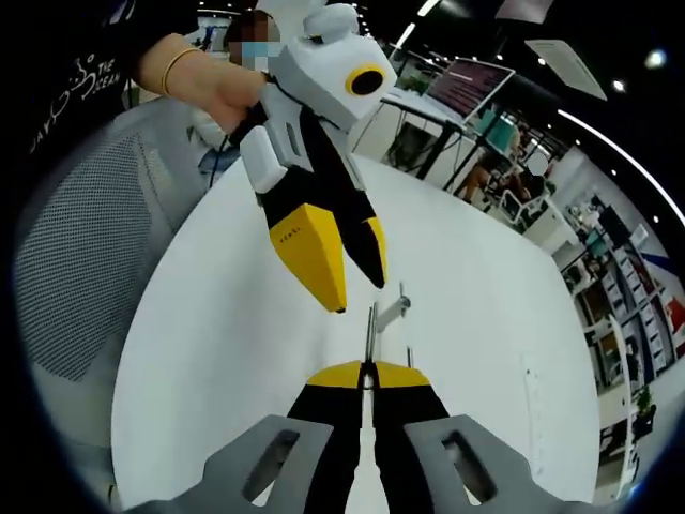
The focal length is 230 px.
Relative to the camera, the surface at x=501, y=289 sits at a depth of 39.8 cm.
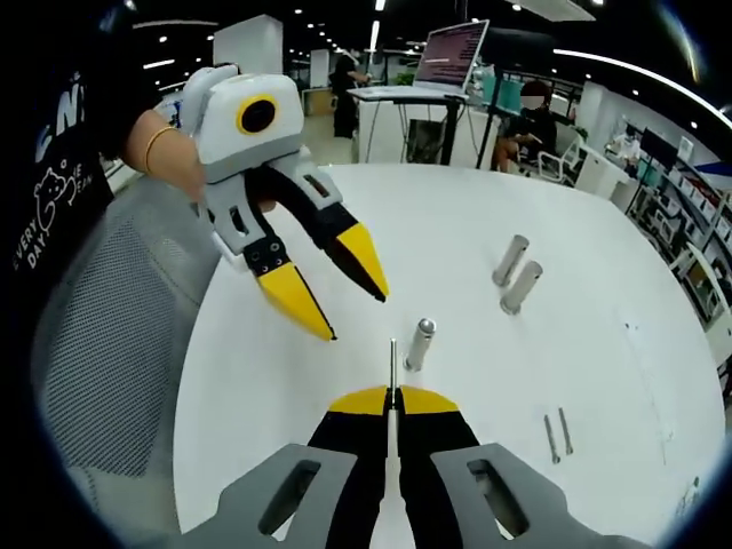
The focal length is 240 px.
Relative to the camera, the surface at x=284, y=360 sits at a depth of 19.4 cm.
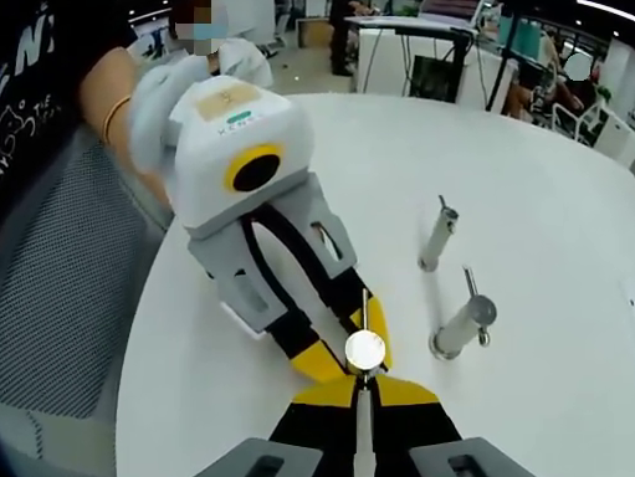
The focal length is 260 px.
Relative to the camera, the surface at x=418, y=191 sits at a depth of 27.2 cm.
